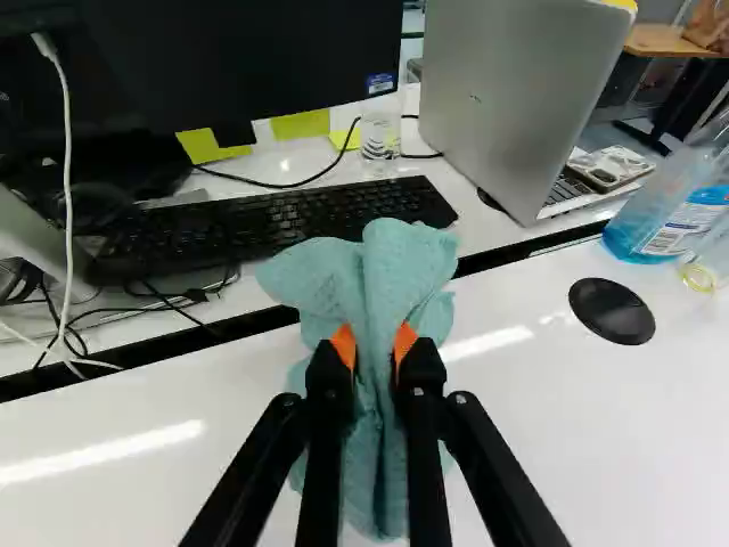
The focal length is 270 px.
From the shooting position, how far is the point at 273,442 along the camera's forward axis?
105mm

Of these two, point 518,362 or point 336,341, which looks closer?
point 336,341

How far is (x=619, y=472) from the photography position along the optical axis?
0.216m

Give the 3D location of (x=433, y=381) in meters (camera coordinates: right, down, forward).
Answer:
(0.025, 0.042, 0.116)

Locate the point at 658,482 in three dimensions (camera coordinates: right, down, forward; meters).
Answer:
(0.233, 0.163, 0.210)

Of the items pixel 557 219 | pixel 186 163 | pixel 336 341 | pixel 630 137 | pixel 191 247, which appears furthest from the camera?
pixel 630 137

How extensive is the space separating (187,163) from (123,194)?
0.113 metres

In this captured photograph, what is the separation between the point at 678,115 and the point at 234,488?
3.370m

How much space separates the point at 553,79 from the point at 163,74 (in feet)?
1.203

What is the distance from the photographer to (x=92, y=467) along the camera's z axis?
8.45 inches

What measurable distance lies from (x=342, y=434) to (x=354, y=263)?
0.282 ft

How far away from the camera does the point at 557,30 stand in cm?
25.0

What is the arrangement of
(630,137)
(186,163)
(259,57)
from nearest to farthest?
(259,57) < (186,163) < (630,137)

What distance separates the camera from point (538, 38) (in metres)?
0.269

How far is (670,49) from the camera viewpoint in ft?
4.330

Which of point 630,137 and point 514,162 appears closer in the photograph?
point 514,162

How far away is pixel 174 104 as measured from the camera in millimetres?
248

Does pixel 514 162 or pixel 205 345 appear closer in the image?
pixel 205 345

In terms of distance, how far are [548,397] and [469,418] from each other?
7.58 inches

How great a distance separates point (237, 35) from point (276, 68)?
0.040m

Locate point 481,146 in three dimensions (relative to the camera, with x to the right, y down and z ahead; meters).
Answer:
(0.157, -0.202, 0.398)

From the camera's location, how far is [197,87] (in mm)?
246

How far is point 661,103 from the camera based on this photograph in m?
2.154
